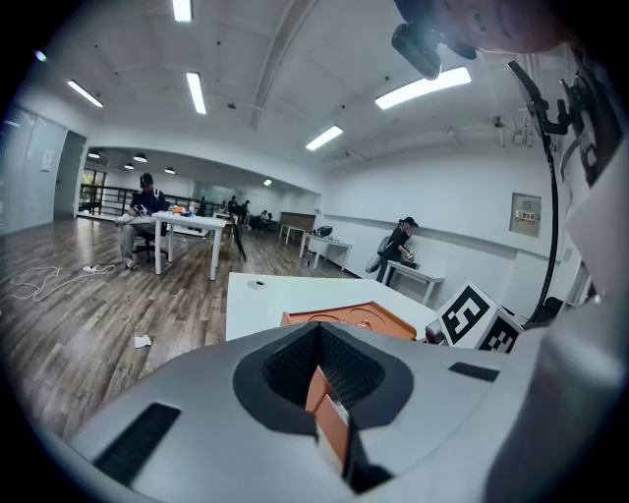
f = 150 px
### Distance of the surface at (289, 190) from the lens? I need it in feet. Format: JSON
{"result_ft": 19}

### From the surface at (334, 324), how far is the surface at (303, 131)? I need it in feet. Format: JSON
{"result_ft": 14}

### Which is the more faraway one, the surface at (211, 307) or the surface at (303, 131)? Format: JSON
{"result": "surface at (303, 131)"}

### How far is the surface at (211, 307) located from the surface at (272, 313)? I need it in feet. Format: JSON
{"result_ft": 4}

